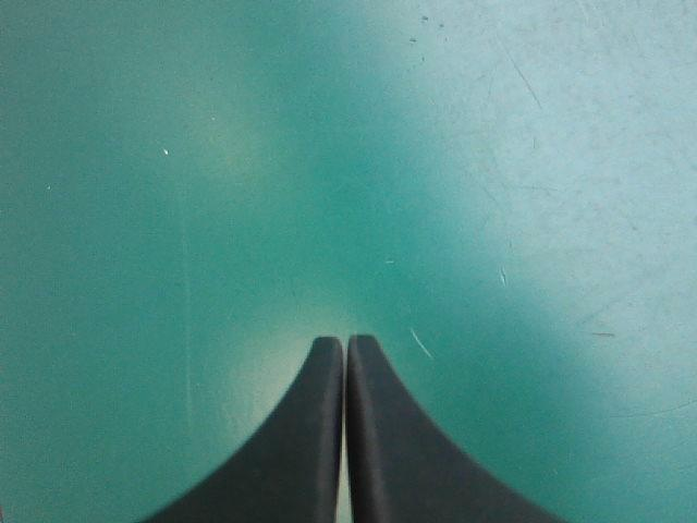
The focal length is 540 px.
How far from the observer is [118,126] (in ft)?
1.194

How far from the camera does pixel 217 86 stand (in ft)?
1.124

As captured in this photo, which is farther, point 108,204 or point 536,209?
point 108,204

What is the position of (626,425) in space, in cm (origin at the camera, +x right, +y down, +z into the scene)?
(12.9, 8.7, 24.9)

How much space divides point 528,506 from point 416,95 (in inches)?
10.31

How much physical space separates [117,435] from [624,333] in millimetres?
294

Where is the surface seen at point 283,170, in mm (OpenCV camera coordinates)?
(-36, -38, 320)

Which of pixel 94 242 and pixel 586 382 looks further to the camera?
pixel 94 242

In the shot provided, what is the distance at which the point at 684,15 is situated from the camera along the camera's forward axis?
26.0 cm

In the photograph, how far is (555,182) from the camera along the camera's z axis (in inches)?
10.63

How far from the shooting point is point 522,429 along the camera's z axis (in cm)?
26.2

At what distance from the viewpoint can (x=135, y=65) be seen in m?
0.365

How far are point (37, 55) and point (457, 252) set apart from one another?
0.334m

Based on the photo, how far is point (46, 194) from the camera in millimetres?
377

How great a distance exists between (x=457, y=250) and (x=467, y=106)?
77 mm

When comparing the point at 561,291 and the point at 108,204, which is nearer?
the point at 561,291

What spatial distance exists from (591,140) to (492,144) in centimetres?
4.7

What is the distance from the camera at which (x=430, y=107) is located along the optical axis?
0.970ft

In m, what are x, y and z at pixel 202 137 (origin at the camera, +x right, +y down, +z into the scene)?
(-0.090, -0.061, 0.342)

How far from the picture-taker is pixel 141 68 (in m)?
0.363
